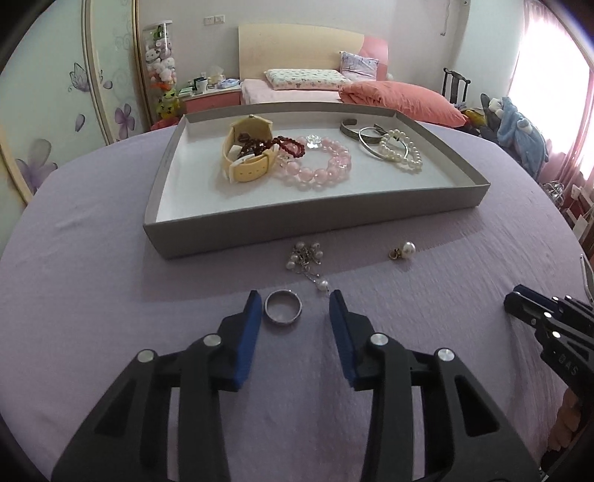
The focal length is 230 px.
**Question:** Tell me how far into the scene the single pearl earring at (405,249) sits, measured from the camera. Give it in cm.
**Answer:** 14.9 centimeters

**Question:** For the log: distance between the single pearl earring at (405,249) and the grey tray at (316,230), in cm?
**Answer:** 6.6 centimeters

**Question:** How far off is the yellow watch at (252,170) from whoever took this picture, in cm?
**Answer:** 18.7 centimeters

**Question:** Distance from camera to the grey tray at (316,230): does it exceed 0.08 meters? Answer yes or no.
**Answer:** Yes

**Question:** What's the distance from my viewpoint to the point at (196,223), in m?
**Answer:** 0.123 meters

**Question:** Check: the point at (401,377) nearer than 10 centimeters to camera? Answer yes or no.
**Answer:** Yes

